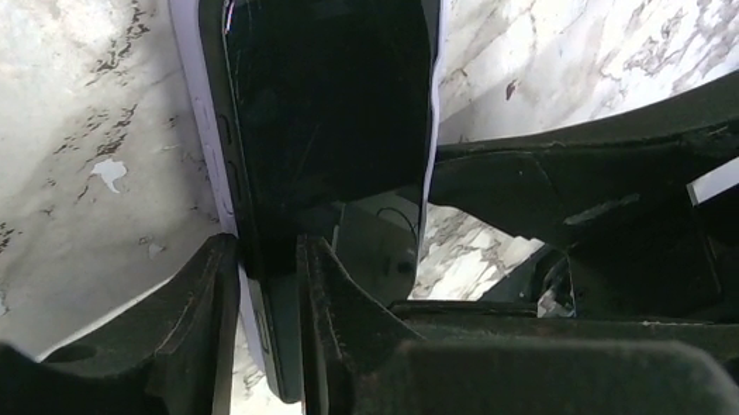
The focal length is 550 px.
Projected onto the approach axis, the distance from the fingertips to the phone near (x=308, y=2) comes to 2.0 cm.
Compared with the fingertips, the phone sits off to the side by 1.0 cm to the right.
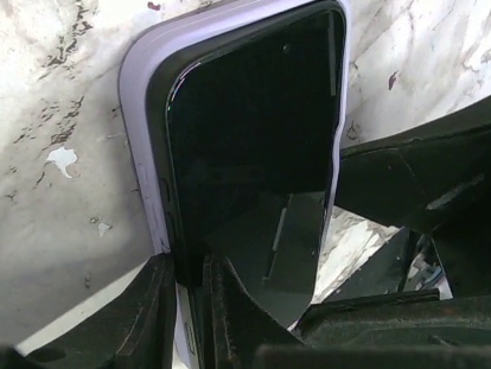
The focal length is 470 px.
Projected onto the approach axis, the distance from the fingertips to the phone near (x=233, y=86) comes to 1.9 cm.
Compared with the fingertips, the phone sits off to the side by 1.2 cm to the right.
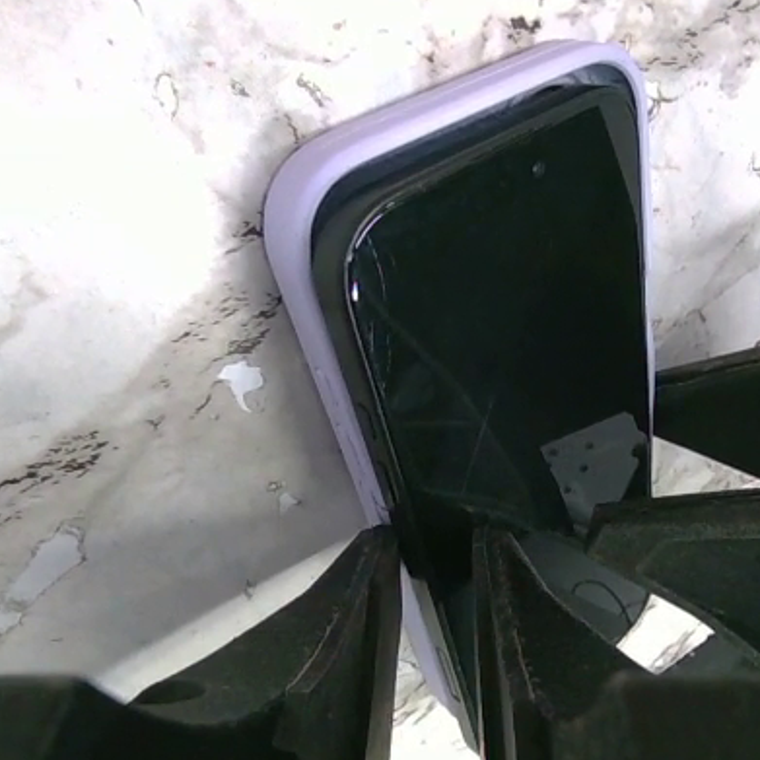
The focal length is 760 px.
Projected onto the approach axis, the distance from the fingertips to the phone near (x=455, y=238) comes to 2.1 cm.
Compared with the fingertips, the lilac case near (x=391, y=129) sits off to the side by 0.5 cm to the left.
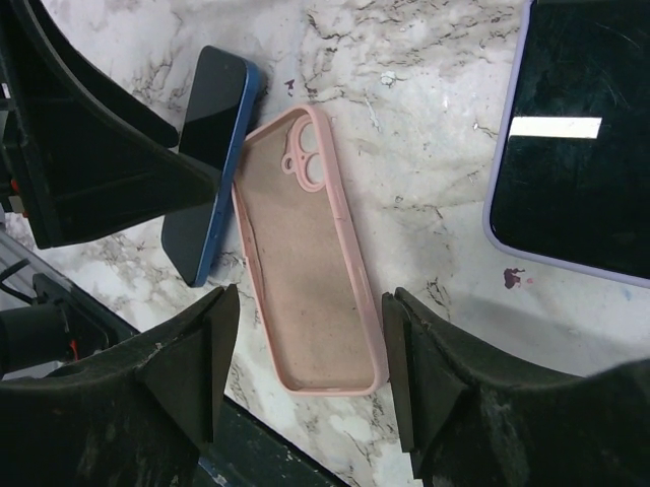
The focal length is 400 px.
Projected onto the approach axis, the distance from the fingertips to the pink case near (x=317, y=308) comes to 3.6 cm.
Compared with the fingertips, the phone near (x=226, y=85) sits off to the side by 5.1 cm to the left.
